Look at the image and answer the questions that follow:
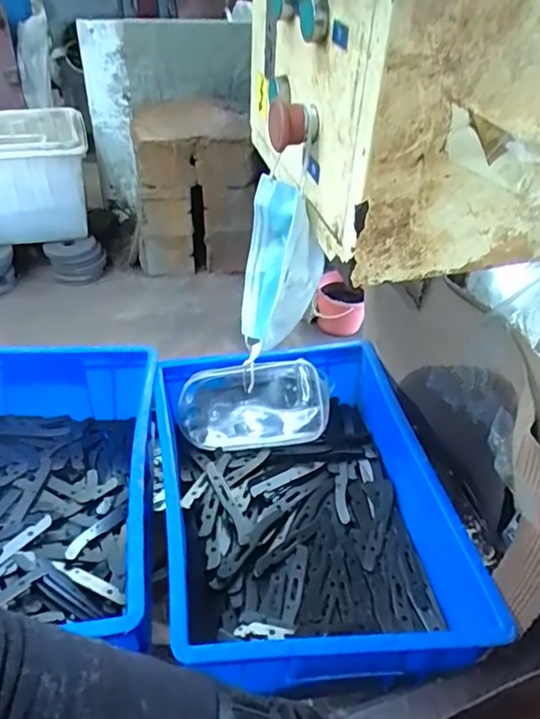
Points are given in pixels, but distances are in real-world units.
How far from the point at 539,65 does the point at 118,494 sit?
24.00 inches

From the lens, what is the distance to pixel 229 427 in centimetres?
72.3

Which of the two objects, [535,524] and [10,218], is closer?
[535,524]

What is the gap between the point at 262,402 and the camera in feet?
2.460

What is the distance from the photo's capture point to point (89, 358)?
2.485 feet

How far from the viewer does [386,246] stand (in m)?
0.401

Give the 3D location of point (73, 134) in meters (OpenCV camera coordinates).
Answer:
(-0.874, -1.001, 2.489)

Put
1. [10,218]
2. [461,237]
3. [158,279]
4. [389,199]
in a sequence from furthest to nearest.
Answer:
[158,279]
[10,218]
[461,237]
[389,199]

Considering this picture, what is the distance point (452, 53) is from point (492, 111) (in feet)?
0.172

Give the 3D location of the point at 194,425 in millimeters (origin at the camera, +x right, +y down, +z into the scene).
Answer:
(-100, 88, 748)

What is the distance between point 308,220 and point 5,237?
185.9 centimetres

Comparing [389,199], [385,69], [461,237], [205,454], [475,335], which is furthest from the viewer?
[205,454]

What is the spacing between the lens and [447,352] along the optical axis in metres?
0.597

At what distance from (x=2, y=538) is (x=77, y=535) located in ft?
0.261

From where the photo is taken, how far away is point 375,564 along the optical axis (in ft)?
2.064

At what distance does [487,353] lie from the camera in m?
0.538

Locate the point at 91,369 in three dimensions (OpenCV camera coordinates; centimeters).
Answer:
(-24.5, 1.3, 76.9)

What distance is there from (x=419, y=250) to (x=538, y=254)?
11.1 centimetres

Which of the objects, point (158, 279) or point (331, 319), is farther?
point (158, 279)

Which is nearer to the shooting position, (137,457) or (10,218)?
(137,457)

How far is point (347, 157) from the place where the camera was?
38.7 cm

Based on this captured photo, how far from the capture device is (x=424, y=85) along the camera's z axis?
330mm

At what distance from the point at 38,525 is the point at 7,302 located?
159.5cm
